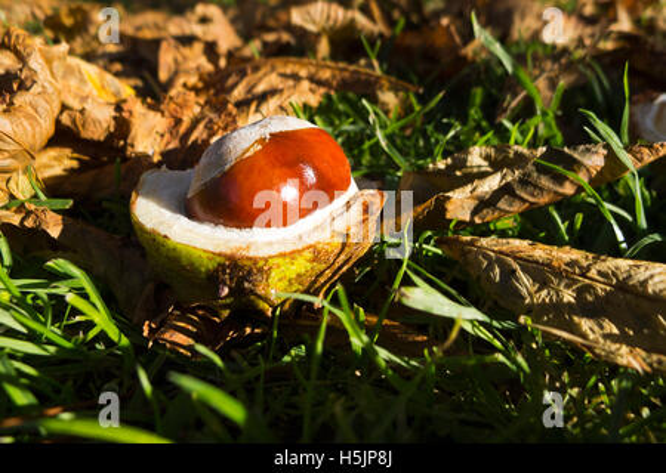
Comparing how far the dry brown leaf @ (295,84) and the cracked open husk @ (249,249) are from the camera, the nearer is the cracked open husk.
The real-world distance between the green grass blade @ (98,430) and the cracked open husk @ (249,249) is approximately 46 mm.
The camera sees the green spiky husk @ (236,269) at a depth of 149 mm.
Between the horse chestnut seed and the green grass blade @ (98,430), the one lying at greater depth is the horse chestnut seed.
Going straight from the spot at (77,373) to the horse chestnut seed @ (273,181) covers 55 mm.
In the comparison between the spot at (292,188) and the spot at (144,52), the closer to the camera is the spot at (292,188).
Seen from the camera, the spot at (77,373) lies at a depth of 149 mm.
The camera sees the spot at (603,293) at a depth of 147 mm.
